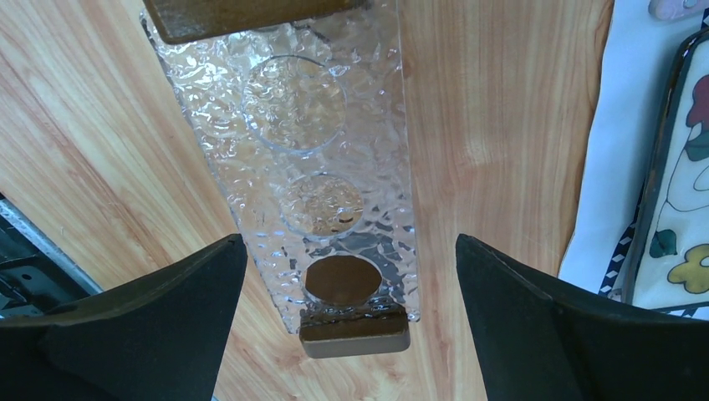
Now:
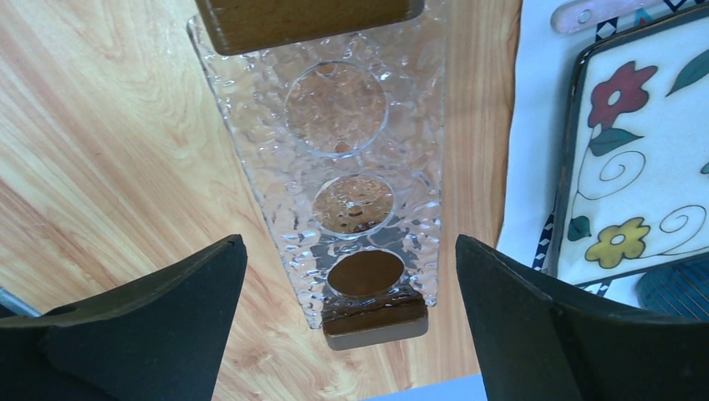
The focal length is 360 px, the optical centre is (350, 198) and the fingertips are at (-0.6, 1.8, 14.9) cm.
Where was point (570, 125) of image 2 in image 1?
[665, 122]
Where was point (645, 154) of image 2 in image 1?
out of view
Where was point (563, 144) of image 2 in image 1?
[653, 145]
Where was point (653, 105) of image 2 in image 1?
out of view
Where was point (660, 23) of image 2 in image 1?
out of view
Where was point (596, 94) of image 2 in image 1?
[699, 89]
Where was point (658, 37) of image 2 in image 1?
out of view
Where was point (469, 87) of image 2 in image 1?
[547, 80]
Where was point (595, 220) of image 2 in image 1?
[683, 236]
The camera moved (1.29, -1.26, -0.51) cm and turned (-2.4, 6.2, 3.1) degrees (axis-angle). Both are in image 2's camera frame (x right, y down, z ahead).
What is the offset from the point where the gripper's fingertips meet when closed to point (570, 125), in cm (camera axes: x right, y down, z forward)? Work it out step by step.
In image 1: (665, 122)
Lens distortion: small
With the camera's turn undone = (665, 122) rotated by (2.4, -6.2, -3.1) degrees = (600, 98)
Shift in x = 600 - 570 = 30 px
Pixels from centre = 600 - 350 = 250 px
Depth = (focal length × move right - pixels from centre × move ahead) / shift = (360 × 1.29 - 250 × (-0.51)) / 30 = (464.4 - (-127.5)) / 30 = 591.9 / 30 = 19.7 cm
Right of the camera ≈ 12.2 cm
Down from the camera ≈ -4.0 cm
Offset = (right, down, depth) - fingertips = (12.2, -4.0, 19.7) - (-0.6, 1.8, 14.9) = (12.8, -5.8, 4.8) cm
Is that point where the fingertips would close? no
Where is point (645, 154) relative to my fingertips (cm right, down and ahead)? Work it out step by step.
In image 1: out of view, so can't triangulate
Depth ≈ 22.5 cm
Right of the camera ≈ 18.7 cm
Down from the camera ≈ -2.8 cm
Offset = (right, down, depth) - fingertips = (18.7, -2.8, 22.5) - (-0.6, 1.8, 14.9) = (19.3, -4.6, 7.6) cm
Is that point where the fingertips would close? no
